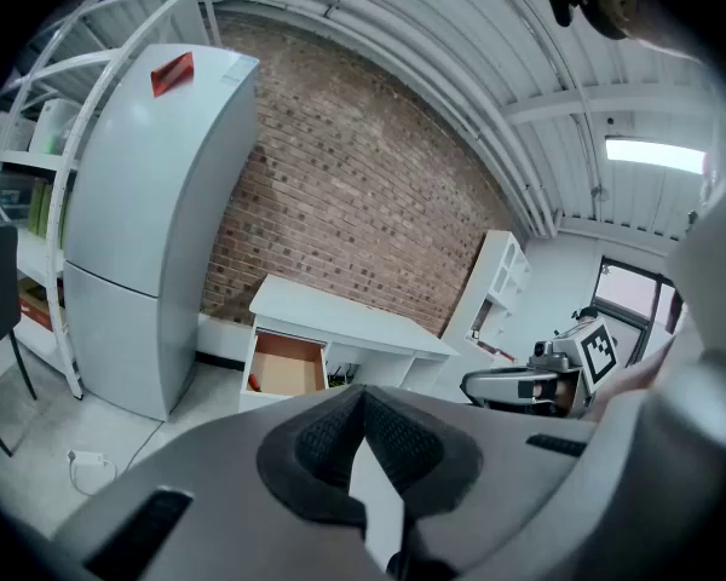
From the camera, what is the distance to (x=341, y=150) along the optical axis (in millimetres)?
1055

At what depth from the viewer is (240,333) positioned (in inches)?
42.73

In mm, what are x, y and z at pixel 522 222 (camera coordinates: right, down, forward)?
(2398, -1053, 2159)

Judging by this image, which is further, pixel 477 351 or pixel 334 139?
pixel 477 351

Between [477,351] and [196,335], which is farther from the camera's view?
[477,351]

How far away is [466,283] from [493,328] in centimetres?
75.4

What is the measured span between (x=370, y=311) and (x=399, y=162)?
1.158 meters

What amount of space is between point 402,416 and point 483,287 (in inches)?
77.27

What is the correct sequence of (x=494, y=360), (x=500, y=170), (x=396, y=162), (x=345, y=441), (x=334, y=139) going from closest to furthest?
(x=345, y=441), (x=334, y=139), (x=396, y=162), (x=494, y=360), (x=500, y=170)

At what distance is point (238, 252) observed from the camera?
99.2cm

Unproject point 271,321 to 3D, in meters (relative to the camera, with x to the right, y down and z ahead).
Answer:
(-0.347, 0.116, 0.645)

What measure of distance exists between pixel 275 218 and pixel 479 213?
1.974 meters

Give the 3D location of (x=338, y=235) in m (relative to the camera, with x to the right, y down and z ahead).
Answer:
(-0.169, -0.377, 1.213)

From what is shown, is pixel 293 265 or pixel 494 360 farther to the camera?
pixel 494 360

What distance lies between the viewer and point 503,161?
1.373 m

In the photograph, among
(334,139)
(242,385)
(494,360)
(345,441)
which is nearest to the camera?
(345,441)

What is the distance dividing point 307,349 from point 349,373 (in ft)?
2.613

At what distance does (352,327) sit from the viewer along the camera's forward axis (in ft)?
2.768

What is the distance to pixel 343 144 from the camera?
1.044 metres

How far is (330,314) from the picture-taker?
88.8cm

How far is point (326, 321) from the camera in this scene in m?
0.765

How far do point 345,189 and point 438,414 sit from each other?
4.313 feet

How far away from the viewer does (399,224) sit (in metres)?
1.375
